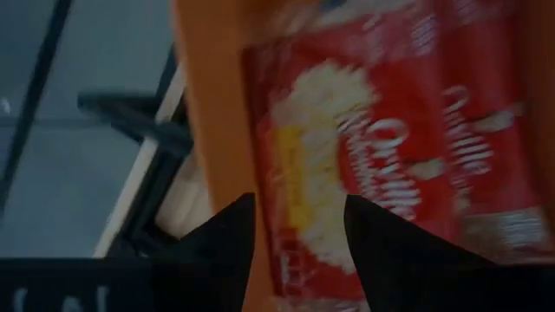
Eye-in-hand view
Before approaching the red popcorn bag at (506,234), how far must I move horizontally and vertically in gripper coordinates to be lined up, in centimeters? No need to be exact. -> It's 11 centimeters right and 3 centimeters down.
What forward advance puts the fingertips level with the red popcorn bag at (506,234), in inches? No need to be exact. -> About 1 inch.
